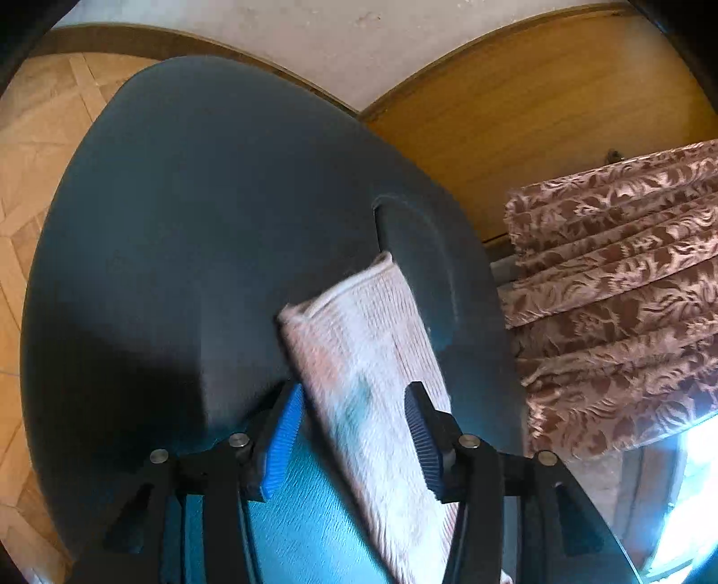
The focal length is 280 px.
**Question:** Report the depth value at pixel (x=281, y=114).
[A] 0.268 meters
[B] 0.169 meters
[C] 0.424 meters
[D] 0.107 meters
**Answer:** [B] 0.169 meters

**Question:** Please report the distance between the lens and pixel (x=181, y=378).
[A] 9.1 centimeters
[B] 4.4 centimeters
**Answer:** [A] 9.1 centimeters

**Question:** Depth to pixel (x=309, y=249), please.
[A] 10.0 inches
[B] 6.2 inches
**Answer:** [B] 6.2 inches

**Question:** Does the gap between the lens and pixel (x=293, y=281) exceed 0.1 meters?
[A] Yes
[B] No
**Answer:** [A] Yes

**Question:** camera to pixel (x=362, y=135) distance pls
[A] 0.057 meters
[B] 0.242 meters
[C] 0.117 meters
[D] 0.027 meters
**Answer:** [B] 0.242 meters

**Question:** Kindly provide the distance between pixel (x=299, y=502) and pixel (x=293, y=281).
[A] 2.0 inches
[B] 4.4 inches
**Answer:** [B] 4.4 inches

